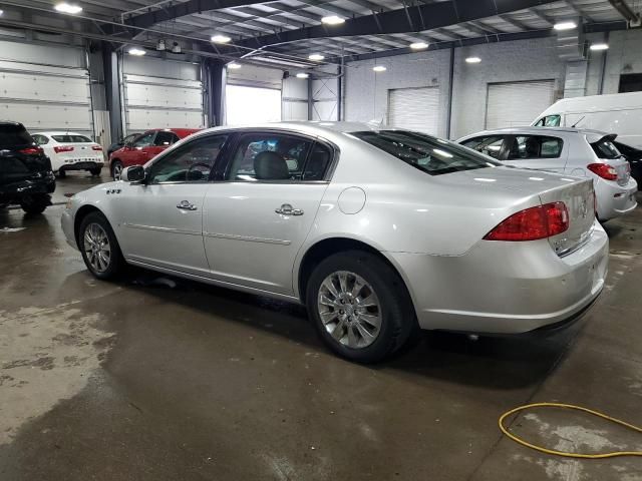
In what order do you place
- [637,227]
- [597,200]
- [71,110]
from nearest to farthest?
[597,200] → [637,227] → [71,110]

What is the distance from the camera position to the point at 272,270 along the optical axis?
3.43m

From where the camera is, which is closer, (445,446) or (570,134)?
(445,446)

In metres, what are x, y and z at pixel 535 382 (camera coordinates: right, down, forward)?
(1.22, 0.81, 2.94)

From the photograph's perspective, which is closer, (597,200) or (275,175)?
(275,175)

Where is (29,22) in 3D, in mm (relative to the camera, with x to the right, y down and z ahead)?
(-9754, -7303, 17344)

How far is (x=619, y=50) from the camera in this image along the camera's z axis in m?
16.4

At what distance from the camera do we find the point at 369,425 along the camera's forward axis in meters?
2.51

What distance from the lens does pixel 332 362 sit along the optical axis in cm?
318

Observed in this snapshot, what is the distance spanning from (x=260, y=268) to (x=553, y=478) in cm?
209

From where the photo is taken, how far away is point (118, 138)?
1945 centimetres

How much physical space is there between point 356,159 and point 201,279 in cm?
162

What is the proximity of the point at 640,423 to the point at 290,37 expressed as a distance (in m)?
17.6

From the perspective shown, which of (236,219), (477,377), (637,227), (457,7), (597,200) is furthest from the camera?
(457,7)

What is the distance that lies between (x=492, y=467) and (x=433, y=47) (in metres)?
20.8

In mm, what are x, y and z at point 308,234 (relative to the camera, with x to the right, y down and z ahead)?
(-76, -34, 3156)

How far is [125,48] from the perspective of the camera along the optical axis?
1967 centimetres

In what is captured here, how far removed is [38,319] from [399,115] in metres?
20.8

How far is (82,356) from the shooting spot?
3.29 meters

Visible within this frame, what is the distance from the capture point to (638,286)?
478 centimetres

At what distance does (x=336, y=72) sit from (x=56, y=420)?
2423 cm

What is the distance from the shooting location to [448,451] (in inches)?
90.8

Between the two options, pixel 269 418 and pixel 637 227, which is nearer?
pixel 269 418
